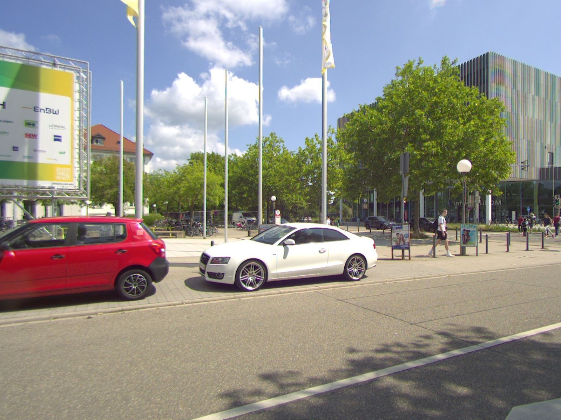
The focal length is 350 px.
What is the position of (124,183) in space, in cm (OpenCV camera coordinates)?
(-1150, -190, 2653)

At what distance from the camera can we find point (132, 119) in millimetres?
8656

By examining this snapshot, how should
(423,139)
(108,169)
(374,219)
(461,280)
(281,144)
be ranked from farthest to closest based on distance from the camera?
(281,144) > (374,219) > (108,169) > (423,139) > (461,280)

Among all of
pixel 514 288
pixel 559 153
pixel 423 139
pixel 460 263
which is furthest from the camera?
pixel 559 153

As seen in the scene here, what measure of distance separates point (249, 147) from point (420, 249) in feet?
108

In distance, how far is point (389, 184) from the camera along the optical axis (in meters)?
22.9

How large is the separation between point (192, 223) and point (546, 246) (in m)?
22.8

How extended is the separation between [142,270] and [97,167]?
92.5ft

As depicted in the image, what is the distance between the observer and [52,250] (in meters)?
6.07

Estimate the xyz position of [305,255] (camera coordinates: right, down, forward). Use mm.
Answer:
(577, 1003, 7896)

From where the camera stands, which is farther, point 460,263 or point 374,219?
point 374,219

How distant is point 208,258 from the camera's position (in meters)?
7.47

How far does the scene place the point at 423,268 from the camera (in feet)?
32.5

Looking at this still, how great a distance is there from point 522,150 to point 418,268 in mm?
64665

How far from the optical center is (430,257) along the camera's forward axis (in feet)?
40.3

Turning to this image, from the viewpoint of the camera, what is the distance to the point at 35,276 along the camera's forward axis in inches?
234

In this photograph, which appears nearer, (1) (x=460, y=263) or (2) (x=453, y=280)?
(2) (x=453, y=280)

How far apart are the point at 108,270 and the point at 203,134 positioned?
20.5 metres

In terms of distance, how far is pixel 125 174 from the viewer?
88.1 feet

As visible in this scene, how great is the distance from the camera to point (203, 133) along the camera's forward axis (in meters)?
25.8

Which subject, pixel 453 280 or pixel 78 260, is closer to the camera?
pixel 78 260

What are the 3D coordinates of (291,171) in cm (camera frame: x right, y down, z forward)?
(122, -388, 3603)

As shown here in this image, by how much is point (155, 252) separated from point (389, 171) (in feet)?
67.7
